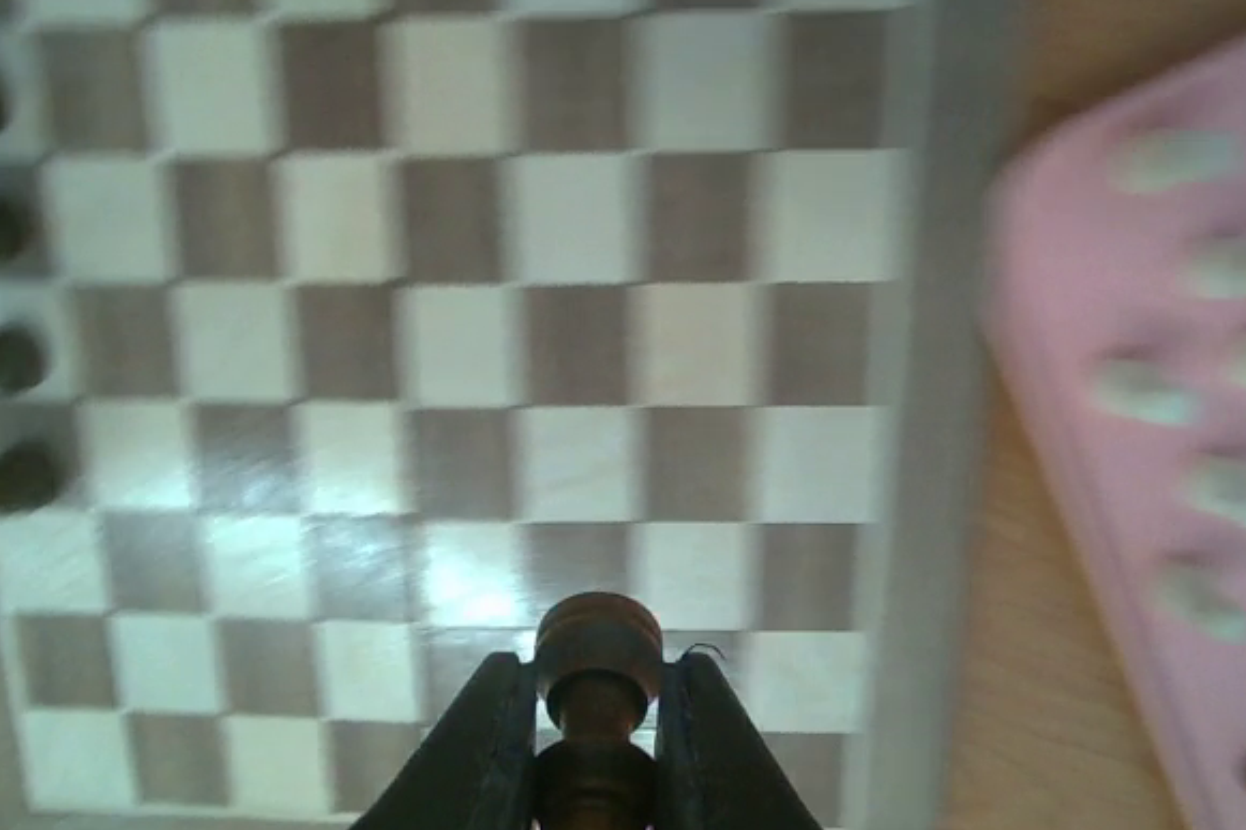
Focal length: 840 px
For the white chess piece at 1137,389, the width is 0.015 meters.
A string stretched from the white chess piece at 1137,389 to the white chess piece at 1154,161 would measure 0.057 meters.
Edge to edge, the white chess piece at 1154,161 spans 0.013 meters.
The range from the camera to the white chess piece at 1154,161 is 0.199 meters.
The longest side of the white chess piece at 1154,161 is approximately 0.028 meters.
